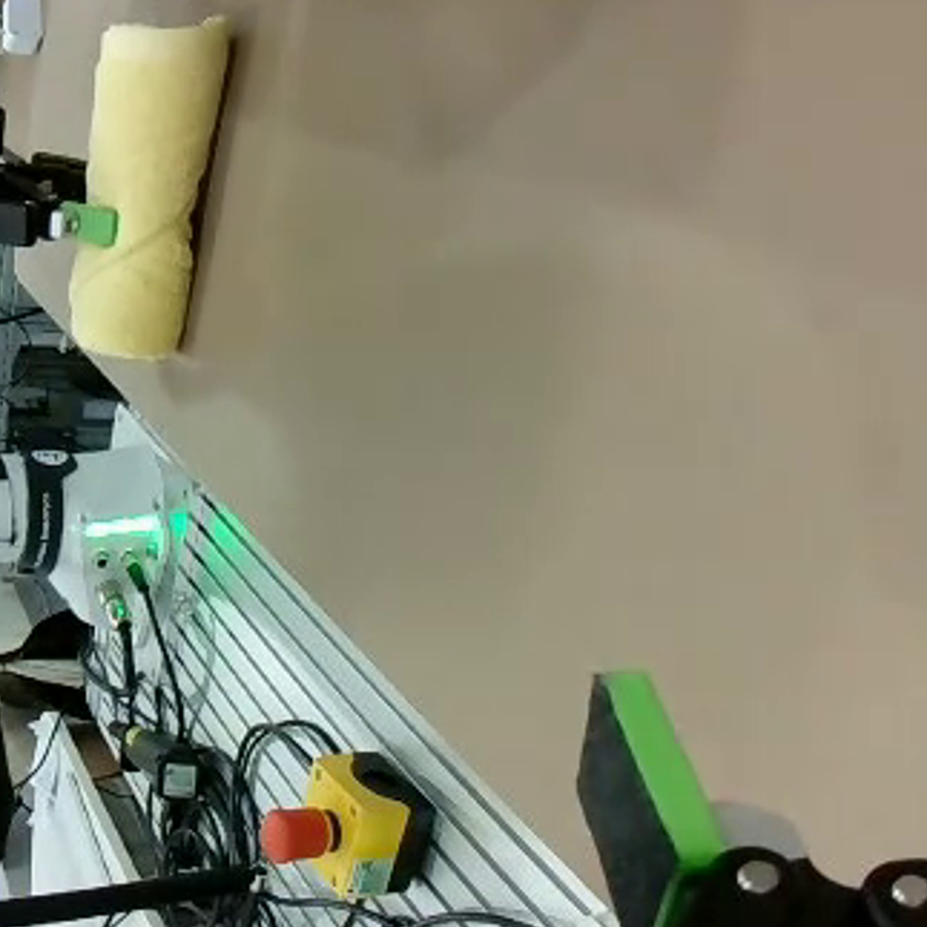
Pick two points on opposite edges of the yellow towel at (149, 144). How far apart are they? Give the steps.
Physical size ≈ 20.8 cm
Edges: (115, 353), (168, 30)
Size in pixels = √((168 - 115)² + (353 - 30)²) = 327 px
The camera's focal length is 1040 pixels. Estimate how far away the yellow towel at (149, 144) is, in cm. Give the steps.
Distance = focal length × physical size / size in pixels = 1040 × 20.8 / 327 = 66.2 cm
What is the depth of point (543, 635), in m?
0.378
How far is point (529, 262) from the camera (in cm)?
38.9
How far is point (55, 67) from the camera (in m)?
1.040
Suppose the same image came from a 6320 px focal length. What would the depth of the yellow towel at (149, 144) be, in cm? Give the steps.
Distance = focal length × physical size / size in pixels = 6320 × 20.8 / 327 = 402.0 cm
